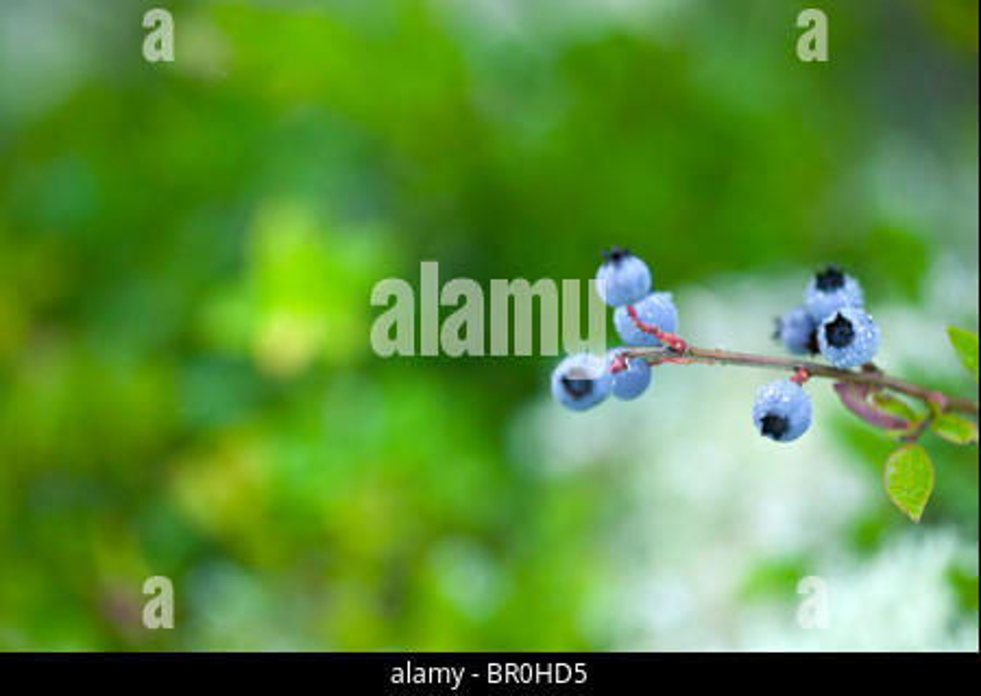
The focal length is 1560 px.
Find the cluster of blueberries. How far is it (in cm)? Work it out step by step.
Location: (657, 321)
Edge pixels: (552, 374), (875, 339)
Span in pixels = √((875 - 552)² + (374 - 339)²) = 325 px
Physical span ≈ 4.6 cm
Depth = focal length · physical span / span in pixels = 1560 · 4.6 / 325 = 22.1 cm
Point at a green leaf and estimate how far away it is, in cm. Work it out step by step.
Location: (910, 478)
Edge pixels: (907, 446), (914, 520)
Span in pixels = √((914 - 907)² + (520 - 446)²) = 74 px
Physical span ≈ 1.1 cm
Depth = focal length · physical span / span in pixels = 1560 · 1.1 / 74 = 23.2 cm
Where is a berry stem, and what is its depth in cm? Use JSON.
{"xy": [659, 334], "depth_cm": 22.1}
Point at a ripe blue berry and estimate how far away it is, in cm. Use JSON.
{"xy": [781, 411], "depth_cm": 21.8}
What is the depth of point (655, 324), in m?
0.224
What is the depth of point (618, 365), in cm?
21.9
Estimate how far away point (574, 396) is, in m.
0.222
